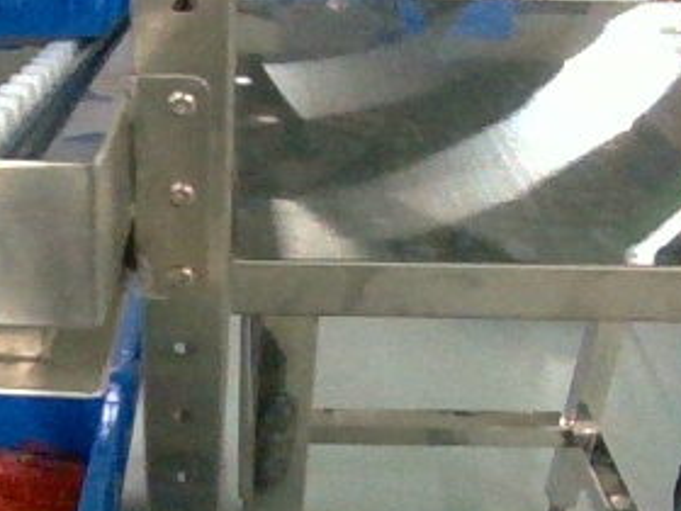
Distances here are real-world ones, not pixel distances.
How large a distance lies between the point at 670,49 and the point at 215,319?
700 mm

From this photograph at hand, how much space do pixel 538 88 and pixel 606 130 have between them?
0.110m

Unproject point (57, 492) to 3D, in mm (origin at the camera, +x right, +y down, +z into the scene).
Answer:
(-280, 236, 931)

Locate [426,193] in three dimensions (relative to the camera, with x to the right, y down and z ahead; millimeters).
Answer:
(58, -43, 696)

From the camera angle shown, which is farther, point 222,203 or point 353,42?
point 353,42

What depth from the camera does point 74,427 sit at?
3.310ft

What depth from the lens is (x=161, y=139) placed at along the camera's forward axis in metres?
0.504

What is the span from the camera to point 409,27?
112.9cm

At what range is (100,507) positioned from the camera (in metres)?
0.813

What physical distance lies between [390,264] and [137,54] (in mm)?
203

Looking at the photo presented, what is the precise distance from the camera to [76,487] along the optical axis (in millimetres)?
930

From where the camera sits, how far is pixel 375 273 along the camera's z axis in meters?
0.596

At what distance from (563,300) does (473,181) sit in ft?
0.458

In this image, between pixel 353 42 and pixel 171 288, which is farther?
pixel 353 42

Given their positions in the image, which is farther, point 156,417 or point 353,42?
point 353,42

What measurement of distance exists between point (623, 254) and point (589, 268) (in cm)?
3.2

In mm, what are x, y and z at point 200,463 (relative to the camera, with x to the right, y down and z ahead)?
(-90, 135, 619)

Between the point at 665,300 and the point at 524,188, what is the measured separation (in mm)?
139

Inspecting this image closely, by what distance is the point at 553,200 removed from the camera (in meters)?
0.700

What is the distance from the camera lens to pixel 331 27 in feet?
3.644

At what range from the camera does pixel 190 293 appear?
554mm
